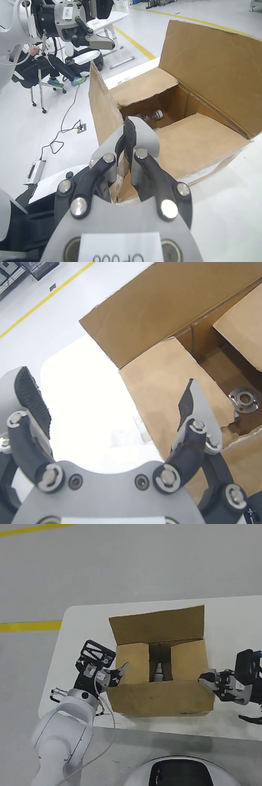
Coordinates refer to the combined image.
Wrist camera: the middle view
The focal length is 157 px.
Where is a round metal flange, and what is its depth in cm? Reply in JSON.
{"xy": [243, 401], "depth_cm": 32.4}
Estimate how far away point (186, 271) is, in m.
0.226
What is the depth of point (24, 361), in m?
1.831
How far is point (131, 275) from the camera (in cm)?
151.9
